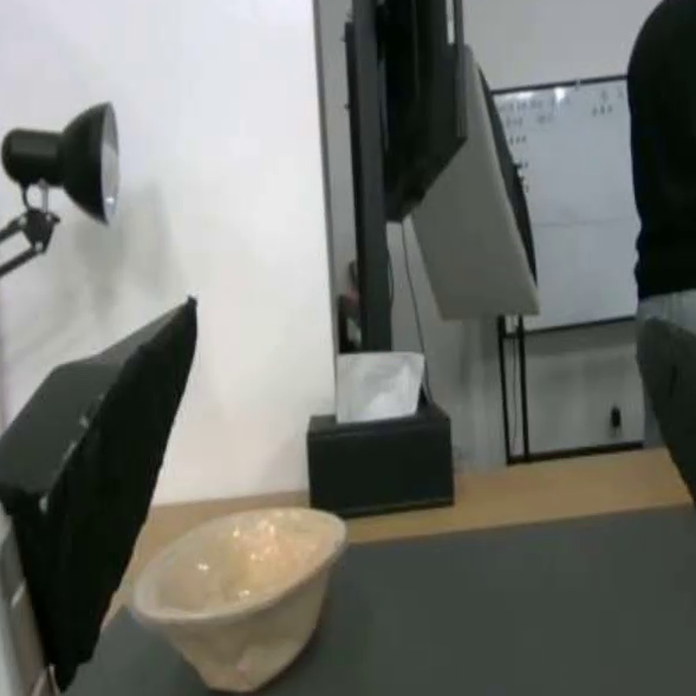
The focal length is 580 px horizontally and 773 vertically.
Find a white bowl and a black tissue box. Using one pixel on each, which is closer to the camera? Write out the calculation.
White bowl: at (236, 632), depth ≈ 41.8 cm
Black tissue box: at (370, 467), depth ≈ 78.5 cm
Compare the depths: 41.8 < 78.5
Closer to the camera: white bowl
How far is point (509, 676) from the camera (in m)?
0.432
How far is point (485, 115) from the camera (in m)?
1.837
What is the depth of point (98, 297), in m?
0.933
